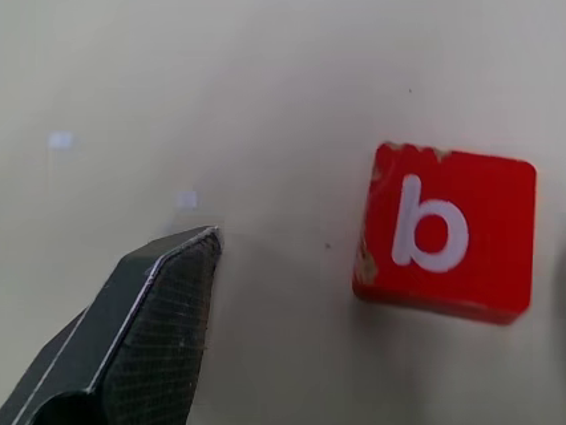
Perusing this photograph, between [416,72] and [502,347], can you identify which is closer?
[502,347]

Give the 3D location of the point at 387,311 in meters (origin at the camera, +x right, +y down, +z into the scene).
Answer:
(0.020, 0.019, 0.099)

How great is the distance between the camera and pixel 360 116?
0.378ft

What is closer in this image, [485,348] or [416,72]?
[485,348]

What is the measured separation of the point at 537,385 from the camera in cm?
9.1

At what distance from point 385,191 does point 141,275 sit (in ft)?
0.157

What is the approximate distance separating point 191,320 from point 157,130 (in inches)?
2.04

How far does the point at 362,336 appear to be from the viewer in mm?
97

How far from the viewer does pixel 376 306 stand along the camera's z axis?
99mm

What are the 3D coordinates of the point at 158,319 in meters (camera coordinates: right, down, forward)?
(-0.017, 0.015, 0.073)

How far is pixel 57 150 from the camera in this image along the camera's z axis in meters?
0.118

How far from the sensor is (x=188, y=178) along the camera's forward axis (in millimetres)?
113

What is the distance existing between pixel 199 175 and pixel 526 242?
6.6 cm

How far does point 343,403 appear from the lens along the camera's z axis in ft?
0.303

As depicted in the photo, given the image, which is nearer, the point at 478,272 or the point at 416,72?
the point at 478,272

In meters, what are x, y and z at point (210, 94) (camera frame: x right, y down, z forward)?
(-0.016, -0.027, 0.121)

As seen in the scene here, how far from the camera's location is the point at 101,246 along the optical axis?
109mm

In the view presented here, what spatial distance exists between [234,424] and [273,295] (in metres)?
0.024

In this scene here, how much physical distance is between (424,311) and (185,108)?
0.068 metres

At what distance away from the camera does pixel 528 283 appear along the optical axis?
0.090 m
